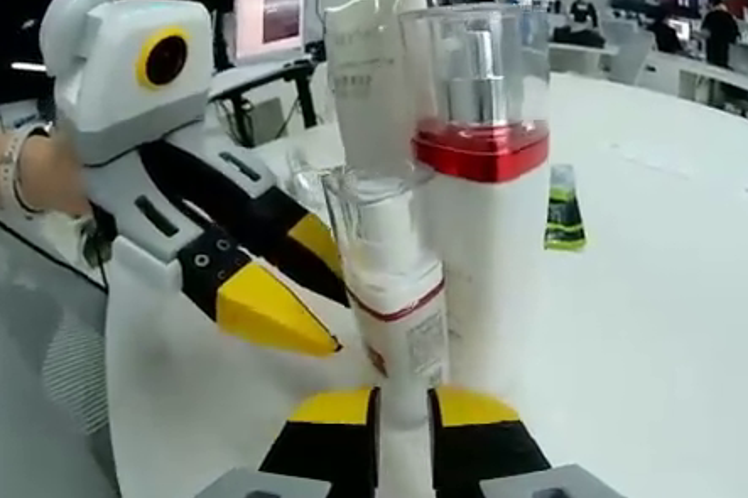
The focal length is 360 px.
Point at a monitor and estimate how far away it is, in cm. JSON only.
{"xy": [267, 9], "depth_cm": 65.9}
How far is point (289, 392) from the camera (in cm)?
17.5
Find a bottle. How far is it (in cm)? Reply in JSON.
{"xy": [395, 282], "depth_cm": 10.7}
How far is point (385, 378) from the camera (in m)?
0.13
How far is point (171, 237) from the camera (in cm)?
11.5
